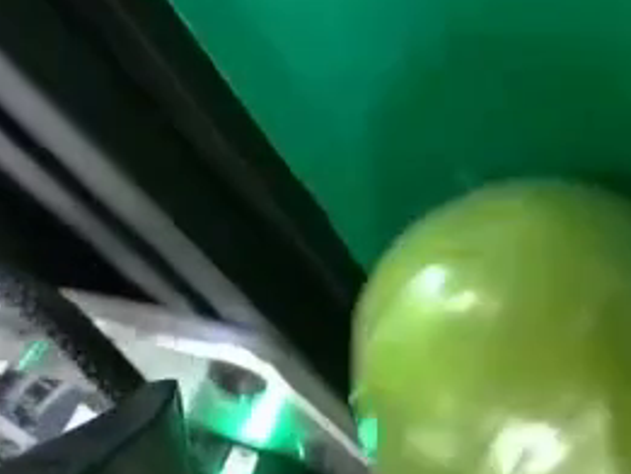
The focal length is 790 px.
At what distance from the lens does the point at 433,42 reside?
2.95 inches

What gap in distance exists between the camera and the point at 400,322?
0.263ft

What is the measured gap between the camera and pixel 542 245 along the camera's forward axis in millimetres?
74

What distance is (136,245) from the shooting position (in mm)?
113

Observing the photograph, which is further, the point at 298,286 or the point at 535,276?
the point at 298,286

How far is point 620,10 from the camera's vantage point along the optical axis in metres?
0.064

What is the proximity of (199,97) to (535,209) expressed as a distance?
0.137 ft

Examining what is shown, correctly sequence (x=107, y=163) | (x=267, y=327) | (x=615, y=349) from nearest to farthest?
(x=615, y=349), (x=107, y=163), (x=267, y=327)

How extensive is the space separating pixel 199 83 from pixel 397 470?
0.163 feet

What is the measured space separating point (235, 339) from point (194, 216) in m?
0.022

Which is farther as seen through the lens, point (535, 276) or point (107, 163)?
point (107, 163)

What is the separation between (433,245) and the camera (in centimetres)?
8.0

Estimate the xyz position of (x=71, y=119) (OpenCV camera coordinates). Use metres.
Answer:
(-0.027, -0.013, 0.091)

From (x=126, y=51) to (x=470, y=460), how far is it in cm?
5.8

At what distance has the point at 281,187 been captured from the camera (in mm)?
106

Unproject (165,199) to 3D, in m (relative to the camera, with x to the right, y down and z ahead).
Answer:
(-0.019, -0.005, 0.101)

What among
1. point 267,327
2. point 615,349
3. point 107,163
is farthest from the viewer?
point 267,327

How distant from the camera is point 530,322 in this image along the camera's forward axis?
7.3 cm

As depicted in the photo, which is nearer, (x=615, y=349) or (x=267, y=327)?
(x=615, y=349)

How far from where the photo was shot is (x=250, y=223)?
112 mm

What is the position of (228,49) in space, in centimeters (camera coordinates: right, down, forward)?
(-0.9, -2.1, 8.9)

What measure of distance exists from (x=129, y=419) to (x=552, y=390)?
49mm
